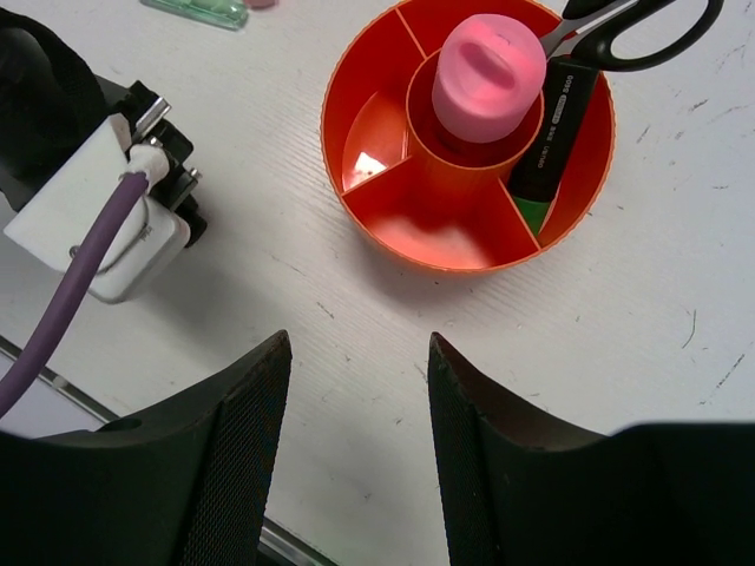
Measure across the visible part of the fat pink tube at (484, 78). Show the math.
Physical span ~ 4.1 cm
Edges: (437, 62), (538, 96)
Apparent span = sqrt((538 - 437)**2 + (96 - 62)**2) = 107 px
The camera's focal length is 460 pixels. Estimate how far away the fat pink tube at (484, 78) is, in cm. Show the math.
Distance = focal length * physical span / apparent span = 460 * 4.1 / 107 = 17.6 cm
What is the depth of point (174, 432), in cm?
7.0
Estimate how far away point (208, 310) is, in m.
0.328
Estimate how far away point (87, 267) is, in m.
0.143
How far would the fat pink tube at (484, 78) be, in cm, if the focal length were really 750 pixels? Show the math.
Distance = focal length * physical span / apparent span = 750 * 4.1 / 107 = 28.7 cm
